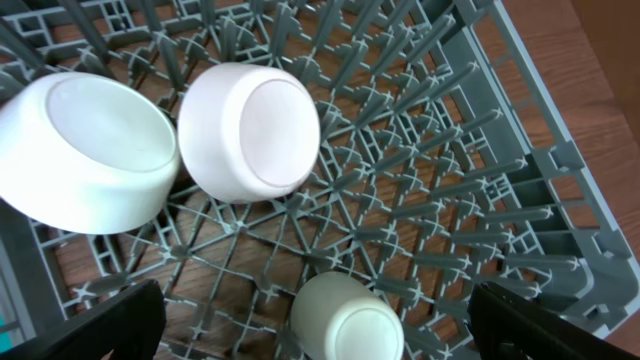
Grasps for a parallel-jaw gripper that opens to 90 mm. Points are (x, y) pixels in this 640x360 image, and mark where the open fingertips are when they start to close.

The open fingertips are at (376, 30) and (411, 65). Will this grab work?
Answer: Yes

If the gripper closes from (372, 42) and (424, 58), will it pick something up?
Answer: No

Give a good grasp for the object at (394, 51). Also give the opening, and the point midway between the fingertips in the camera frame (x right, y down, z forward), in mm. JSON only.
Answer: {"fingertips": [[376, 43], [403, 62]], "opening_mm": 36, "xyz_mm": [80, -136, 353]}

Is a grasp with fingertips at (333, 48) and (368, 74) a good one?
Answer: Yes

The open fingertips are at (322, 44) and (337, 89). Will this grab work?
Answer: No

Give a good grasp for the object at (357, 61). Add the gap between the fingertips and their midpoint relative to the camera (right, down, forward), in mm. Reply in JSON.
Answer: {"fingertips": [[335, 57], [367, 65]], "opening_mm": 33, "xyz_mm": [33, -113, 315]}

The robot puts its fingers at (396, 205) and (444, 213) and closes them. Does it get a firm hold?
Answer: Yes

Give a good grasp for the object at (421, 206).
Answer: [[415, 196], [426, 222]]

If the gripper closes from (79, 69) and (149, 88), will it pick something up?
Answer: No

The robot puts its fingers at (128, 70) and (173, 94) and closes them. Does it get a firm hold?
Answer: No

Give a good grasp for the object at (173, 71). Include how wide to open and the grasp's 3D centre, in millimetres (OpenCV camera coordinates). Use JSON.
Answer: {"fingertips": [[143, 43], [191, 69]], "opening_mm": 43, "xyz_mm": [-124, -101, 269]}

